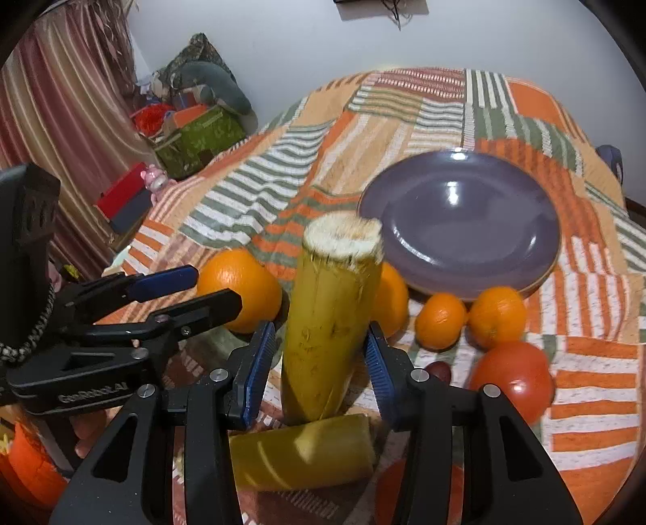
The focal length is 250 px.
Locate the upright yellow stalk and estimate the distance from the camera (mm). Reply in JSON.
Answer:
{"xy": [330, 318], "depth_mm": 91}

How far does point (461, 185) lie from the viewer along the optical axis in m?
0.209

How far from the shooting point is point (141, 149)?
1.199 meters

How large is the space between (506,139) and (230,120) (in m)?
1.550

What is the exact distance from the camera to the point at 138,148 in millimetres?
1181

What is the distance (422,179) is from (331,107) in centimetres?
27.3

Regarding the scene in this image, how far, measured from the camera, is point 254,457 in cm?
8.9

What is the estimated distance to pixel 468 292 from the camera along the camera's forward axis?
0.469ft

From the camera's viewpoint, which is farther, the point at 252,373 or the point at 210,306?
the point at 210,306

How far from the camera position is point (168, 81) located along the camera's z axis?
40.80 inches

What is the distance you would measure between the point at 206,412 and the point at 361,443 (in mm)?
68

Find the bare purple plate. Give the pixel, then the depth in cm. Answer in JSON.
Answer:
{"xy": [464, 225], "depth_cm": 18.6}

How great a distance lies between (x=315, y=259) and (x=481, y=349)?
4.57 inches

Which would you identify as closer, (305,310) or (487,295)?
(305,310)

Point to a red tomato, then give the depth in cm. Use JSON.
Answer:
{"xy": [512, 379], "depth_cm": 7.6}

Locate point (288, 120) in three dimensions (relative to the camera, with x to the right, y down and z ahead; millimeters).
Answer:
(-56, -298, 440)

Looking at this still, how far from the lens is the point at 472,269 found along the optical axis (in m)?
0.159

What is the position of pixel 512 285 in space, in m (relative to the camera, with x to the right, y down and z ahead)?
(0.133, 0.012, 0.131)

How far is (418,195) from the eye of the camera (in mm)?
222

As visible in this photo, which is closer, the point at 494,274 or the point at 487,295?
the point at 487,295
